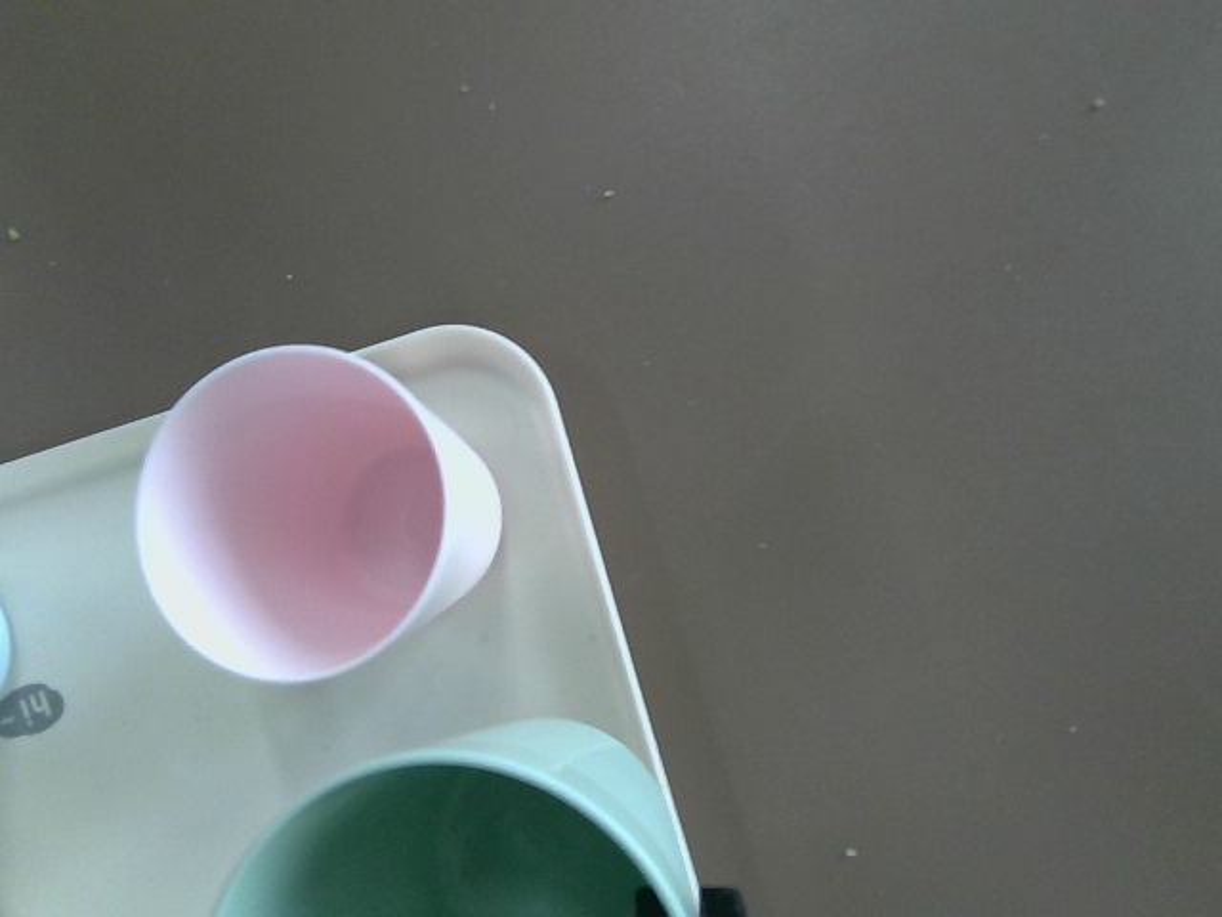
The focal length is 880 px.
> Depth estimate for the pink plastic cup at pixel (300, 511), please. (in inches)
10.3 inches
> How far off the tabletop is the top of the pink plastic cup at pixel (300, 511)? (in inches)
3.3 inches
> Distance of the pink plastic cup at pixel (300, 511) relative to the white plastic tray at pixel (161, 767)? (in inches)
4.0 inches
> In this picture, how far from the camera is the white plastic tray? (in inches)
11.2 inches
